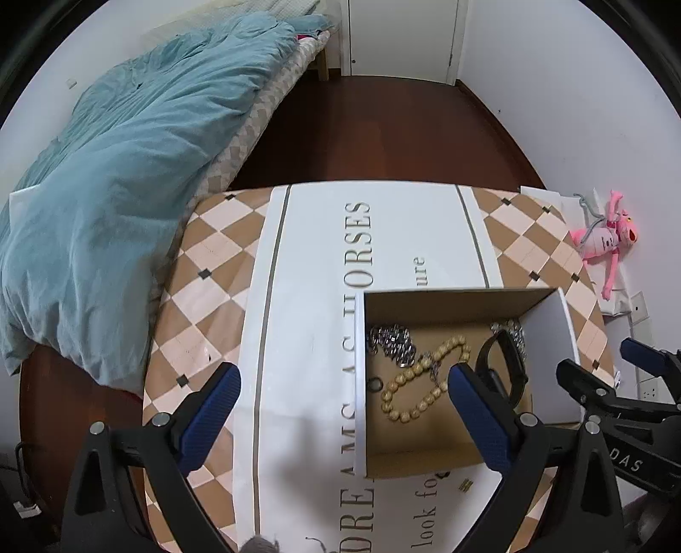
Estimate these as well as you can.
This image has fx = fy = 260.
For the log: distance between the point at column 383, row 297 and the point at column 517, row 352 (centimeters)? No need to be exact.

14 cm

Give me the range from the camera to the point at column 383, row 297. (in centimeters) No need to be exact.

18 cm

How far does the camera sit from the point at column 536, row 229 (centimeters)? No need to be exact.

28 cm

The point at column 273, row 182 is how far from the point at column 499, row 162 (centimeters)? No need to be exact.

110 cm

